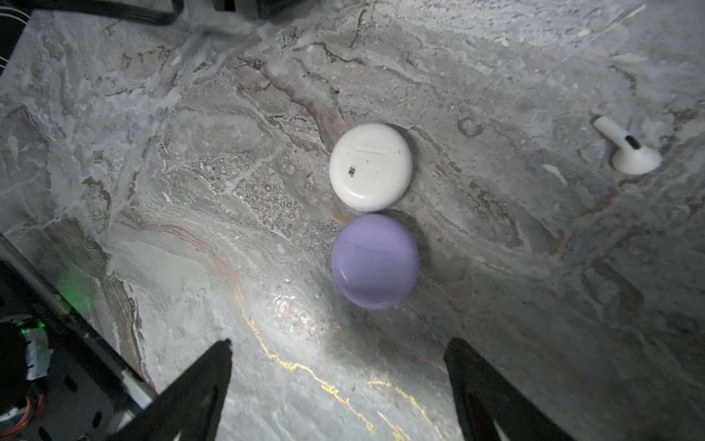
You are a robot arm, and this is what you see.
- Please report the distance between the lens and the shut lavender case at [375, 261]. Tell me briefly.
- 13.2 cm or so.
- camera to pixel [566, 386] distance pls
Tell me briefly.
- The camera is 12.2 cm from pixel [566, 386].
- What's the range from the camera to the white earbud at [627, 147]? Tell me briefly.
- 11.9 cm from the camera.
- Is pixel [357, 399] nearer to the camera than pixel [110, 226], or the other way round? Tell me briefly.
- Pixel [357, 399] is closer.
- Quick one: depth of the shut white case at [371, 166]? Tell me briefly.
- Maybe 13.9 cm.
- Estimate depth: pixel [255, 372]. Tell me briefly.
- It's roughly 16.1 cm from the lens.
